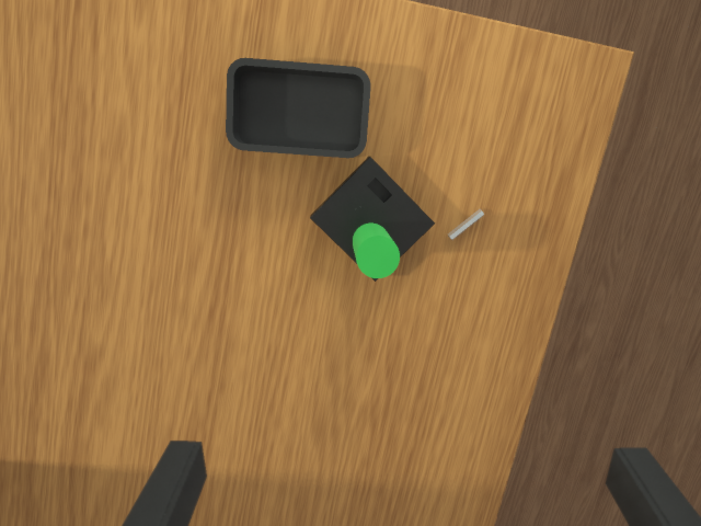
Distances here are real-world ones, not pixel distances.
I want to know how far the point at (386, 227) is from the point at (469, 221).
6.7 cm
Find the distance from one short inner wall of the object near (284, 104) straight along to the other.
8.7 cm
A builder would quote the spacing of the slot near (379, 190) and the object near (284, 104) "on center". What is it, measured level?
7.9 cm
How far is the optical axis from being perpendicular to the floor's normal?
77 degrees
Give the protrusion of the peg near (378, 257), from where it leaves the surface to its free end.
5.8 cm
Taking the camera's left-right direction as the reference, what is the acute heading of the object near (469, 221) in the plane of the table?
39 degrees
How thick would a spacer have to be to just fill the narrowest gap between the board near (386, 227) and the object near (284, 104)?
0.7 cm
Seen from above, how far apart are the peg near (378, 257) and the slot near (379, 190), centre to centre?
3.8 cm
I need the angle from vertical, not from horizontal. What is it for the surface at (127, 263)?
90 degrees
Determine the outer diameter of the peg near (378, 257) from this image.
2.7 cm
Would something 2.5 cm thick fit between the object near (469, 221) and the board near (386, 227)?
no
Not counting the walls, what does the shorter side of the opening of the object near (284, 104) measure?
5.0 cm
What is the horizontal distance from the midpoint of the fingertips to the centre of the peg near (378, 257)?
1.5 cm
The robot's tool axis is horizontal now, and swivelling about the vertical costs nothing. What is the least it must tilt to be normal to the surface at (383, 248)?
90 degrees
